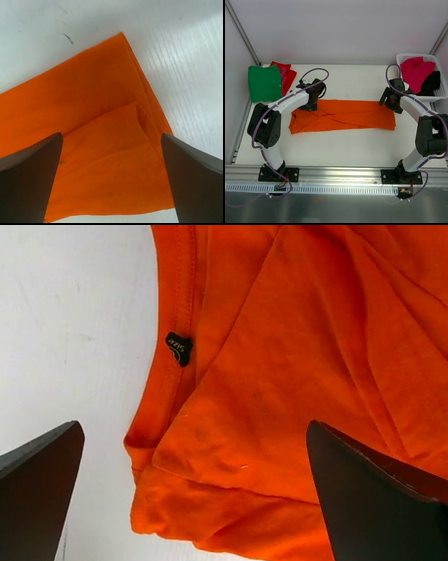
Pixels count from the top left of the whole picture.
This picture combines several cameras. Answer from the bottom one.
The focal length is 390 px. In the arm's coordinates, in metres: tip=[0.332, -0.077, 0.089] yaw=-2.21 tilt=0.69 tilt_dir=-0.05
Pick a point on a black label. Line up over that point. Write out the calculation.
Black label: at (178, 347)
Spot straight below the gripper: (246, 382)
Gap right in the image ≈ -0.040 m
Gap up in the image ≈ 0.015 m
Image right, in the arm's axes = (cos(yaw), sin(yaw)) = (cos(-2.21), sin(-2.21)) = (-0.597, -0.803)
Image up, in the arm's axes = (-sin(yaw), cos(yaw)) = (0.803, -0.597)
Move = gap right * image right + gap up * image up = -0.040 * (-0.597, -0.803) + 0.015 * (0.803, -0.597) = (0.036, 0.023) m
Goal = tip + move = (0.332, -0.077) + (0.036, 0.023) = (0.368, -0.054) m
Length of the move = sqrt(0.036^2 + 0.023^2) = 0.043 m
Lined up before the move (within 0.02 m)? 0.043 >= 0.02, so no
